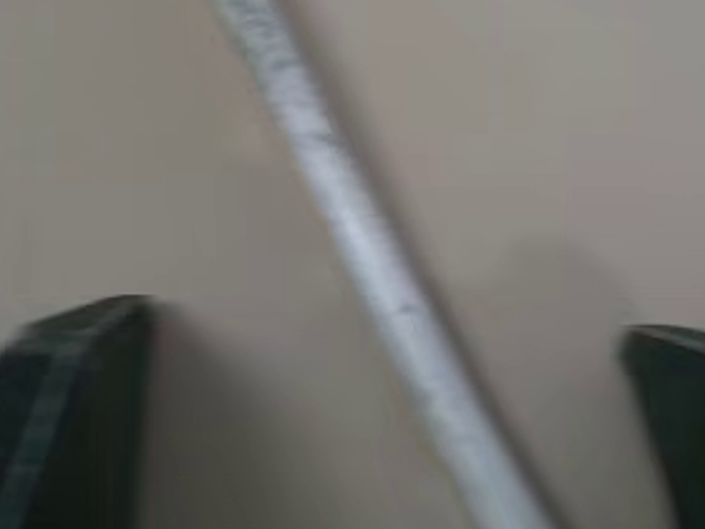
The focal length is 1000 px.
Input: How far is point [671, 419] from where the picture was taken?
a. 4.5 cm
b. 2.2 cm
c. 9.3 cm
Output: c
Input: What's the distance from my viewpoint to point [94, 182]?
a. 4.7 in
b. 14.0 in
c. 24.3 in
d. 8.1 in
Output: a
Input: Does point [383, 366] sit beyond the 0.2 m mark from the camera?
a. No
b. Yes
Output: a
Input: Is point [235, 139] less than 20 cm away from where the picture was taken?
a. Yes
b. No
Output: a
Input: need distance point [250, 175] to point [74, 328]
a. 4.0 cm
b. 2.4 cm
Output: a
